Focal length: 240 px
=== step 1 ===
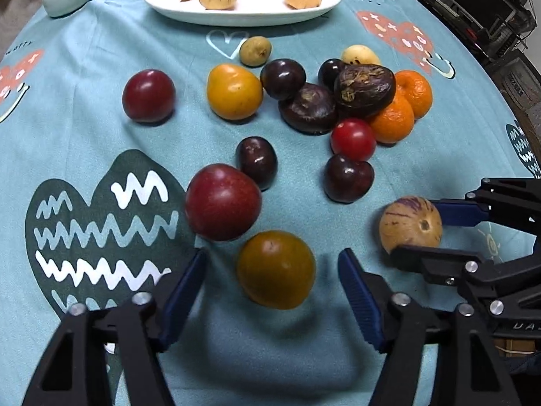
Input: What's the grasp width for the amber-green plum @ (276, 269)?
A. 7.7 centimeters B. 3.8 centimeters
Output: B
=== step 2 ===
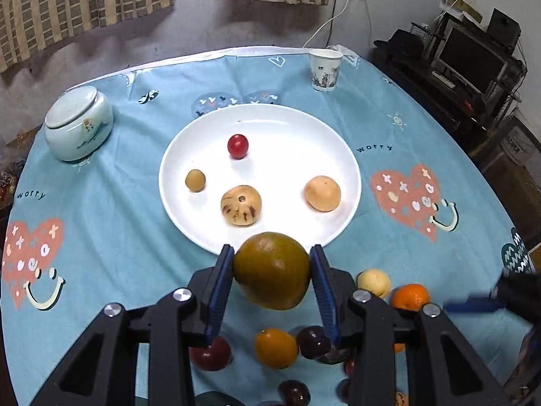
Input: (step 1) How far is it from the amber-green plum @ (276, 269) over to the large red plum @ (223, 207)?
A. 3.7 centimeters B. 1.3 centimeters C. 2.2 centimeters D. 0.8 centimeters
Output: A
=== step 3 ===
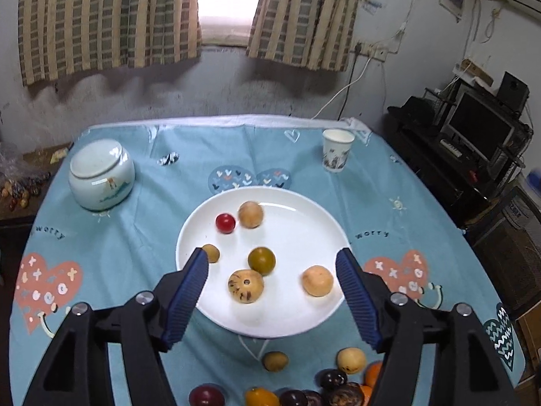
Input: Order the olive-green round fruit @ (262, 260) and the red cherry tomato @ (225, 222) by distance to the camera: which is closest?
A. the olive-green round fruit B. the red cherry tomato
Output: A
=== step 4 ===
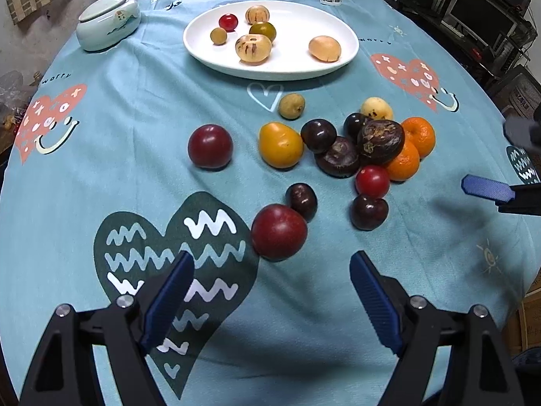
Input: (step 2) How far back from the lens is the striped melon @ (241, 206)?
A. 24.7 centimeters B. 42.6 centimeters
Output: A
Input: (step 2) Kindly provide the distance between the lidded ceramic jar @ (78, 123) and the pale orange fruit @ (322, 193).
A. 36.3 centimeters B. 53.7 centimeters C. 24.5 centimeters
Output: A
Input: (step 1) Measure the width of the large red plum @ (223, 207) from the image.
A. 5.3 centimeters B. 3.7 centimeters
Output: B
